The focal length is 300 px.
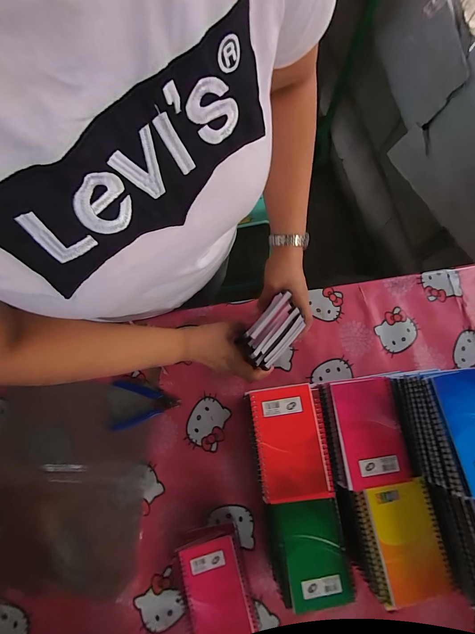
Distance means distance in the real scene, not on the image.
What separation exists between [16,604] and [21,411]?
11.22 inches

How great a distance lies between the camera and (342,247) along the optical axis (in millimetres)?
1394

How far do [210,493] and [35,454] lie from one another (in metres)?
0.301

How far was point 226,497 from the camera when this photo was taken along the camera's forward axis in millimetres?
503

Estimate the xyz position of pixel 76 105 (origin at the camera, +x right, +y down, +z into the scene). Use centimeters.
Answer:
(-8.4, -11.0, 15.5)

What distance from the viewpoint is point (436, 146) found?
847mm

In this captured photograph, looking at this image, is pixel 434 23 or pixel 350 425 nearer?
pixel 350 425

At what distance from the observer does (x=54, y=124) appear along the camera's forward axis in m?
0.149

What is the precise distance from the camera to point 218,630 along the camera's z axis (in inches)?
16.30

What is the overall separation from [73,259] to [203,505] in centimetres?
47.1

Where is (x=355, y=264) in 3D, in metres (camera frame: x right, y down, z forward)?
(0.540, -0.241, 1.359)

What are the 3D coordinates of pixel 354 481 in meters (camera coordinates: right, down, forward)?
(0.147, 0.208, 0.376)

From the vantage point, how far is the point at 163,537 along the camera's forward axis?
482 millimetres

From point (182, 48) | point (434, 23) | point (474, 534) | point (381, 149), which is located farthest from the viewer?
point (381, 149)

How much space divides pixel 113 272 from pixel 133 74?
12.3 cm

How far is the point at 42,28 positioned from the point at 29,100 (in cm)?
2.9

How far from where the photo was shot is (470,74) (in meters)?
0.730

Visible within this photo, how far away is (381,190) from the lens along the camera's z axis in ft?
3.746

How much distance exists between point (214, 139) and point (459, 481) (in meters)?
0.424

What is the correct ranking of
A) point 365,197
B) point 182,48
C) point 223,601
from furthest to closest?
1. point 365,197
2. point 223,601
3. point 182,48

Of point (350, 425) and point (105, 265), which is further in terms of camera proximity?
point (350, 425)

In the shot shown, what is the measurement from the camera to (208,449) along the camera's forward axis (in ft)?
1.698
